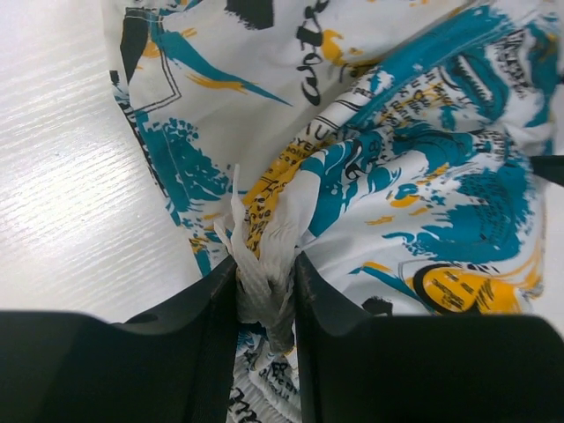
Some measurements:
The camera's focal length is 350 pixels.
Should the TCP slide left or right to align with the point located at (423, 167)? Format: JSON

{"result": "right"}

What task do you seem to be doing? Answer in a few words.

Handling or folding a patterned cloth

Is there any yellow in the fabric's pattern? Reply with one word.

Yes

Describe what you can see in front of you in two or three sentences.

A piece of white cloth printed with teal, yellow and black shapes lies crumpled on a pale, smooth surface. My two dark gripper fingers are at the bottom of the view, with a bunched-up part of the cloth between them. Another dark object shows at the right edge.

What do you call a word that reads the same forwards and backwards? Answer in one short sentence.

It is called a palindrome.

